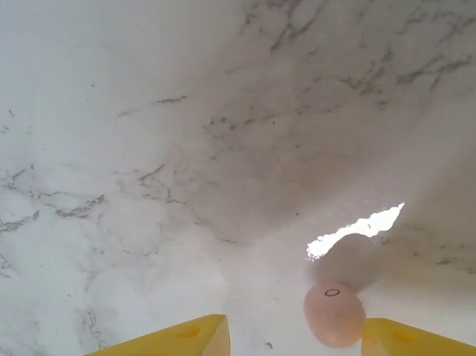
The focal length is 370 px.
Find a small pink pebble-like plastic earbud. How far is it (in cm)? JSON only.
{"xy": [334, 311], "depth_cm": 10.6}
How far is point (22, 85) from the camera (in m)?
0.112
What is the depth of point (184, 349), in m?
0.072
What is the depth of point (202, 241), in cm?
11.9
